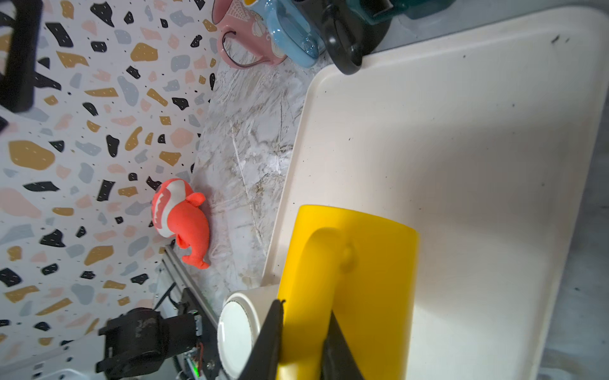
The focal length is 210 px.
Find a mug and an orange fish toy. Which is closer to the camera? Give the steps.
Mug: pixel (242, 25), depth ≈ 32.5 cm
Orange fish toy: pixel (178, 218), depth ≈ 45.6 cm
Depths: 32.5 < 45.6
Answer: mug
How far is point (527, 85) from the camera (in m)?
0.165
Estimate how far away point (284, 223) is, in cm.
32.1
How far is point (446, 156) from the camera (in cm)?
19.5
